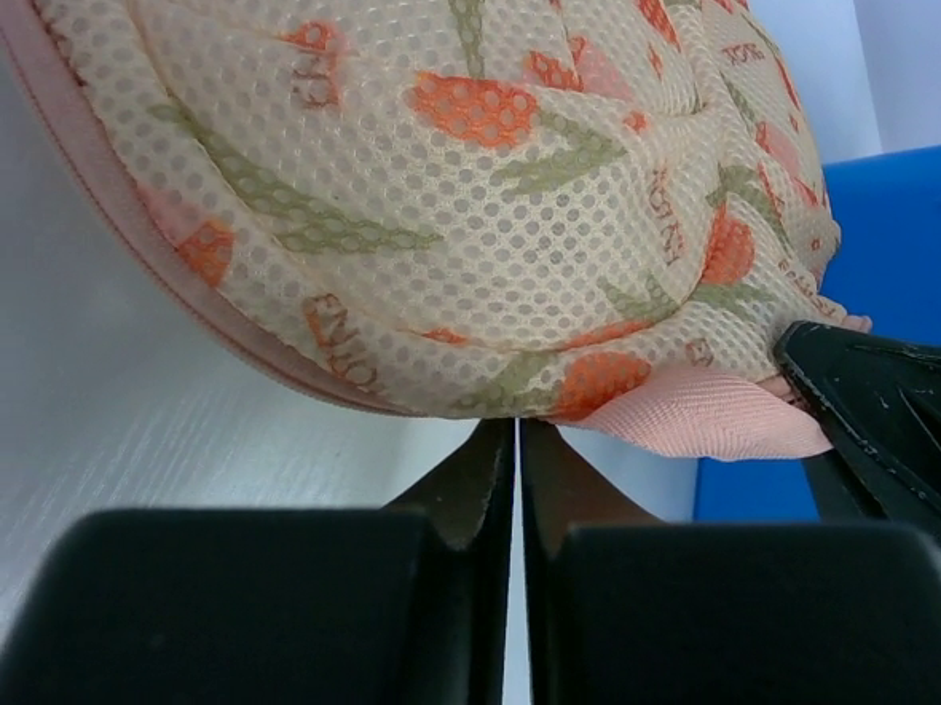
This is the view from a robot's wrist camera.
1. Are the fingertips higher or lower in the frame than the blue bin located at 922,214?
In the frame, the fingertips appear lower than the blue bin located at 922,214.
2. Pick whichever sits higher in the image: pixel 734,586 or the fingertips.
The fingertips are higher in the image.
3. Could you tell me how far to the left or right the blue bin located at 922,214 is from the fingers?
Maybe 18.3 centimeters right.
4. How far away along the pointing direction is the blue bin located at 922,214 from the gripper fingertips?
13.5 centimeters.
